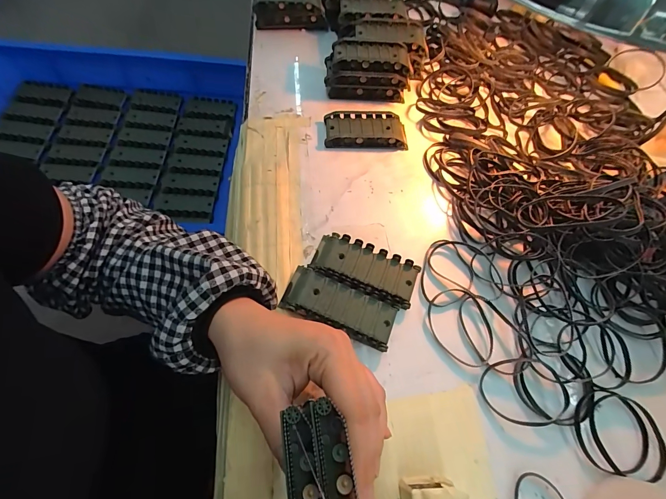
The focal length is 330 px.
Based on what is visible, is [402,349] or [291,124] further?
[291,124]

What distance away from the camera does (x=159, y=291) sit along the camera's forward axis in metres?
0.248

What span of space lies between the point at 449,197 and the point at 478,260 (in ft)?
0.259

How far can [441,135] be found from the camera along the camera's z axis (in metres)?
0.400

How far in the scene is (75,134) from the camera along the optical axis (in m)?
0.560

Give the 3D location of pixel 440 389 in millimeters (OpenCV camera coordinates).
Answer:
(87, 114, 265)

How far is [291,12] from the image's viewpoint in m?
0.453

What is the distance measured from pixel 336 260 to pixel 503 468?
0.679 feet

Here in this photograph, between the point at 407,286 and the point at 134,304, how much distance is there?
0.232 meters

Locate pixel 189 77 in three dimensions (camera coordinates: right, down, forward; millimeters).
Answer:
(-266, -320, 605)

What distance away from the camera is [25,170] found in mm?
230

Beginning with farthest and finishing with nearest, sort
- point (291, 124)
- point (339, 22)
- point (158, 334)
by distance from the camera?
point (339, 22) > point (291, 124) > point (158, 334)

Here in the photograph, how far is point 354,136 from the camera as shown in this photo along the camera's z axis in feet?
1.209

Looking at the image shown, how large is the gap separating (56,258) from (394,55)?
1.298 feet

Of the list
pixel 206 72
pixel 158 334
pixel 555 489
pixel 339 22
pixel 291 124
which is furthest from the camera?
pixel 206 72

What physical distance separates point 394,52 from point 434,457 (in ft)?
1.362

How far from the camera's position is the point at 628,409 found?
269mm

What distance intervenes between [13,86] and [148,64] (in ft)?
0.800

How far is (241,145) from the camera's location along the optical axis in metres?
0.378

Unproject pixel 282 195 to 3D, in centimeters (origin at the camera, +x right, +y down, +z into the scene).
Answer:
(-5.2, -5.6, 33.9)

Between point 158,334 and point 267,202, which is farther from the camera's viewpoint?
point 267,202

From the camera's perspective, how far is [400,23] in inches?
16.58
